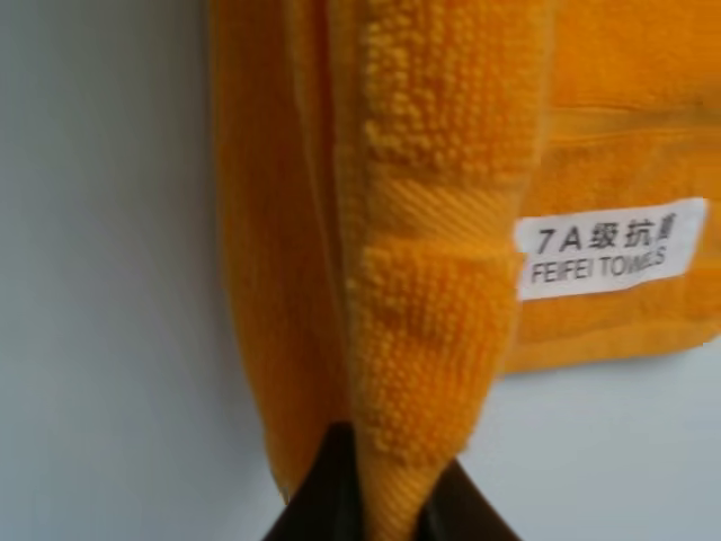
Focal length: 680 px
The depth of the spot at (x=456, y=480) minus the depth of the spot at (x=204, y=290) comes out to -10cm.
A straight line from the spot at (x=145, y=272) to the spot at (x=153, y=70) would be 6cm long.
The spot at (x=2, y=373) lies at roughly 19cm from the camera.
